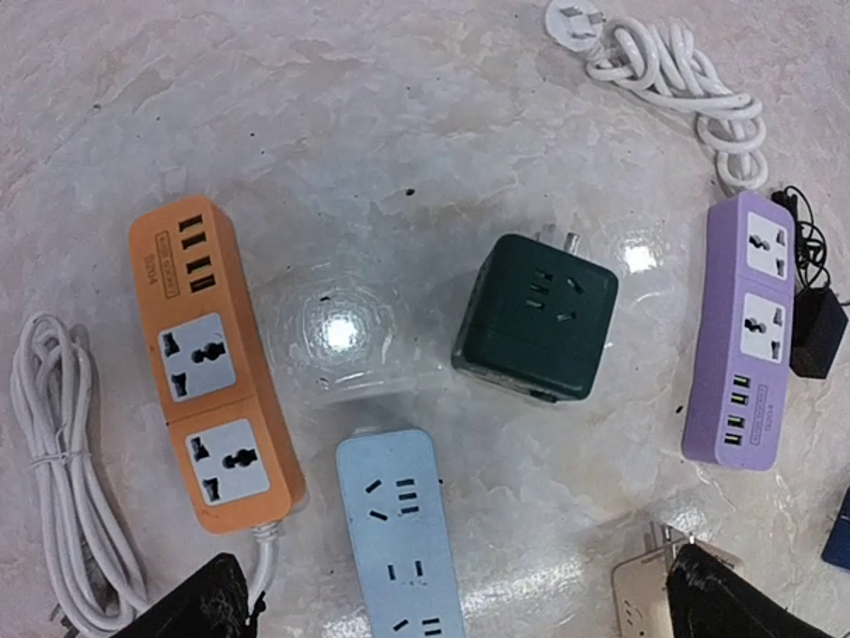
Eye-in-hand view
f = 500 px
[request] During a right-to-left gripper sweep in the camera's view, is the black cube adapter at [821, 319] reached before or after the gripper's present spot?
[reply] before
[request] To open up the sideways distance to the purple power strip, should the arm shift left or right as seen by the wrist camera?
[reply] left
